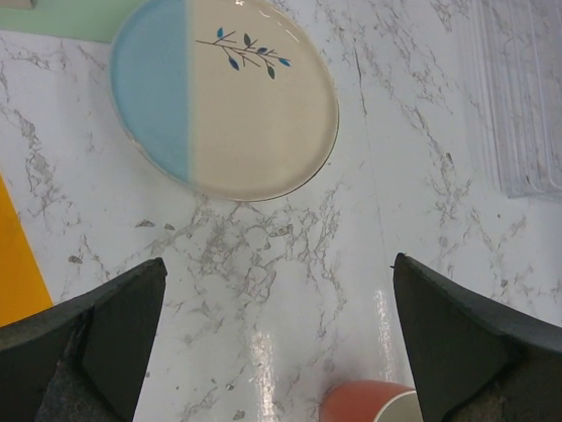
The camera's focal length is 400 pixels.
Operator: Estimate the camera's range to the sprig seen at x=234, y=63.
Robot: 0.364 meters
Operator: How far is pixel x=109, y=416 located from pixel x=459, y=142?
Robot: 0.492 meters
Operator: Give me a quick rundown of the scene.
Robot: A wrist or gripper camera looks down at a white and grey marble-look surface, with two dark gripper fingers at the lower left and right. A blue and cream plate with a leafy branch design is near the top, and an orange-red cup is partly visible at the bottom edge. There's also a clear plastic container at the upper right, plus a pale green item and an orange-yellow one along the left side.
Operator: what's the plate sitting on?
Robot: A marble-patterned surface.
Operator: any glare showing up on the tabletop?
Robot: Yes, faint reflections near the bottom.
